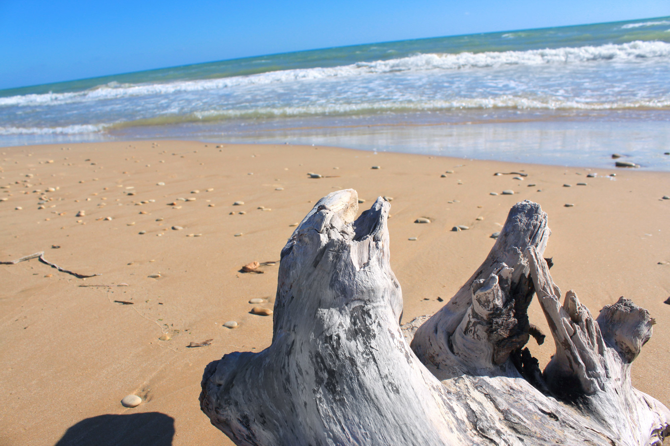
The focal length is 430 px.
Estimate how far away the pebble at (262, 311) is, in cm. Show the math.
Opposite edges: (251, 309), (272, 313)
Actual size ≈ 15.5 cm
Size in the image = √((272 − 251)² + (313 − 309)²) = 21 px
Depth = focal length × actual size ÷ size in the image = 430 × 15.5 ÷ 21 = 317.4 cm
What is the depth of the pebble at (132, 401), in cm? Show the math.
Opposite edges: (120, 401), (142, 401)
Actual size ≈ 11.2 cm
Size in the image = 142 − 120 = 22 px
Depth = focal length × actual size ÷ size in the image = 430 × 11.2 ÷ 22 = 218.9 cm
